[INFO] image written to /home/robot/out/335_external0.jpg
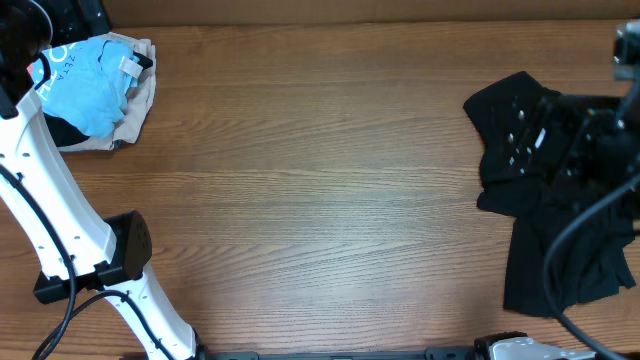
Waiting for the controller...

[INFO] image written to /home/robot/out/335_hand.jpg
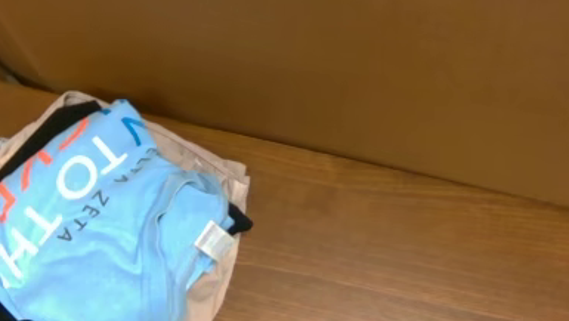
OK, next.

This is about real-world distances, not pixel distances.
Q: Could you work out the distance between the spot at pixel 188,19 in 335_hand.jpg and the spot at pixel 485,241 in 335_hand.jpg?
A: It comes to 430 millimetres.
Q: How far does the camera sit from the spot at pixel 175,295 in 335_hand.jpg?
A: It's roughly 422 millimetres from the lens.
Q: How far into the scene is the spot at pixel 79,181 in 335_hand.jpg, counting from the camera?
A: Around 438 millimetres.
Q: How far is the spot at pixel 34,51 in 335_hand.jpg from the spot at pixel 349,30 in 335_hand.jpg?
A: It comes to 376 millimetres.
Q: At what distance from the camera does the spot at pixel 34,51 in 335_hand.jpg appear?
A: It's roughly 557 millimetres from the lens.
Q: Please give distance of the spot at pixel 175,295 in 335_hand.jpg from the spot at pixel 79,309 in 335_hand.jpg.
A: Somewhere around 80 millimetres.
